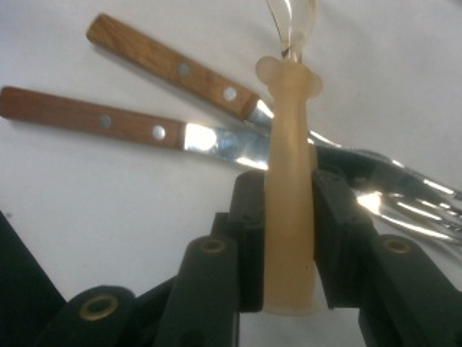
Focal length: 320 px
[request] The pale translucent handle at column 290, row 80 is the destination. Which way should the paler wooden handle at column 111, row 35 be pushed: left or right?
[reply] right
[request] Seen from the camera, does the pale translucent handle at column 290, row 80 appear closer or farther than the paler wooden handle at column 111, row 35?
[reply] closer
[request] Is the paler wooden handle at column 111, row 35 narrow enough to fit between gripper fingers opened all the way to 0.03 meters? Write 1 for yes and 0 for no.
[reply] 1
